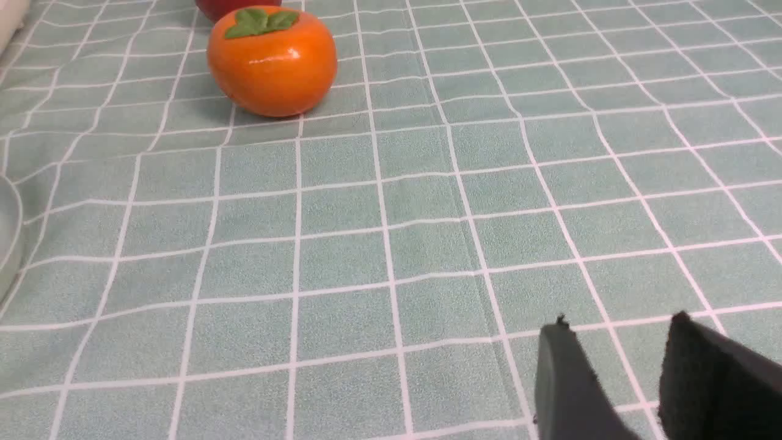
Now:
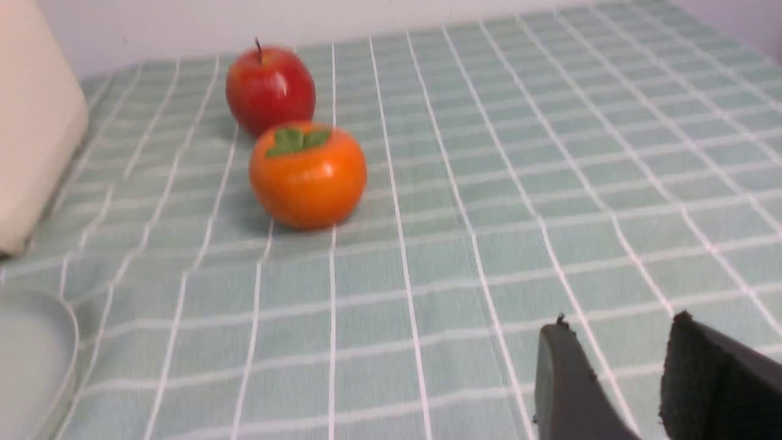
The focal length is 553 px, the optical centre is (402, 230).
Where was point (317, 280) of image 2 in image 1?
[283, 166]
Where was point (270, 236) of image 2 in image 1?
[231, 121]
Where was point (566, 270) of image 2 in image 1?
[542, 163]
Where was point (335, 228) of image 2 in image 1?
[302, 118]
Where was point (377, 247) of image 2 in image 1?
[348, 136]
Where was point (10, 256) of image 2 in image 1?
out of view
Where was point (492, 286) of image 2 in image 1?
[466, 176]
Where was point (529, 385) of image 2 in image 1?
[499, 269]
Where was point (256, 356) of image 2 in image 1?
[216, 237]
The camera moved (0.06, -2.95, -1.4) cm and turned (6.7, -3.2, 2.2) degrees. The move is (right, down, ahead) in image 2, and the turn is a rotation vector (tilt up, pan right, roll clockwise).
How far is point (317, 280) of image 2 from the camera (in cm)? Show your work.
Same point in image 1: (283, 166)
Lens distortion: small
Corrected for the turn = (283, 166) rotated by (-6.7, 3.2, -2.2) degrees = (315, 235)
Parallax in y = 235 - 280 = -45 px
Pixels from centre = 235 - 230 = 5 px
Depth = (focal length * move down - pixels from centre * move ahead) / parallax = (553 * (-2.95) - 5 * (-1.4)) / (-45) = (-1631.35 - (-7)) / (-45) = -1624.35 / (-45) = 36.1 cm
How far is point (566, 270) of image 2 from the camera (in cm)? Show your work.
Same point in image 1: (542, 163)
Lens distortion: small
Corrected for the turn = (542, 163) rotated by (-6.7, 3.2, -2.2) degrees = (573, 222)
Parallax in y = 222 - 270 = -48 px
Pixels from centre = 222 - 230 = -8 px
Depth = (focal length * move down - pixels from centre * move ahead) / parallax = (553 * (-2.95) - (-8) * (-1.4)) / (-48) = (-1631.35 - 11.2) / (-48) = -1642.55 / (-48) = 34.2 cm
